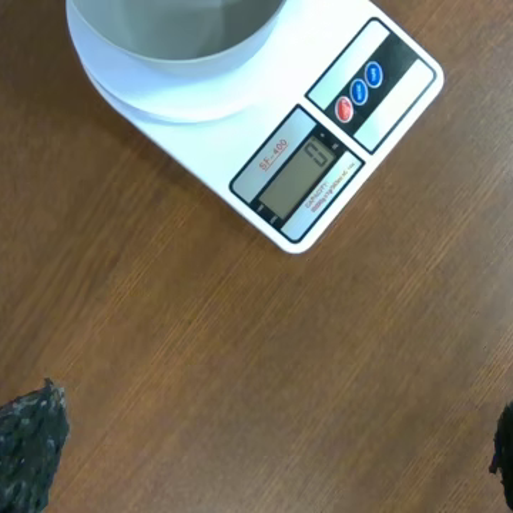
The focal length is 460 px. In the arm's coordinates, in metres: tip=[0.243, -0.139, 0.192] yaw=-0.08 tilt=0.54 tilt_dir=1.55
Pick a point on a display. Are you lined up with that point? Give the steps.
Display: at (311, 161)
Where the gripper would land: (296, 335)
Offset right in the picture ≈ 0.007 m
Offset up in the picture ≈ 0.107 m
Picture right, in the arm's axes = (cos(yaw), sin(yaw)) = (cos(-0.08), sin(-0.08)) = (0.997, -0.080)
Picture up, in the arm's axes = (-sin(yaw), cos(yaw)) = (0.080, 0.997)
Move = offset right · picture right + offset up · picture up = 0.007 · (0.997, -0.080) + 0.107 · (0.080, 0.997) = (0.016, 0.106) m
Target = tip + move = (0.243, -0.139) + (0.016, 0.106) = (0.259, -0.033) m
Distance to move = √(0.016² + 0.106²) = 0.107 m
Lined up (within 0.02 m)? 0.107 ≥ 0.02, so no
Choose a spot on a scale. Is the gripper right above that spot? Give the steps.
Scale: at (282, 127)
Where the gripper would land: (296, 335)
Offset right in the picture ≈ -0.010 m
Offset up in the picture ≈ 0.127 m
Picture right, in the arm's axes = (cos(yaw), sin(yaw)) = (cos(-0.08), sin(-0.08)) = (0.997, -0.080)
Picture up, in the arm's axes = (-sin(yaw), cos(yaw)) = (0.080, 0.997)
Move = offset right · picture right + offset up · picture up = -0.010 · (0.997, -0.080) + 0.127 · (0.080, 0.997) = (0.000, 0.127) m
Target = tip + move = (0.243, -0.139) + (0.000, 0.127) = (0.243, -0.012) m
Distance to move = √(0.000² + 0.127²) = 0.127 m
Lined up (within 0.02 m)? 0.127 ≥ 0.02, so no
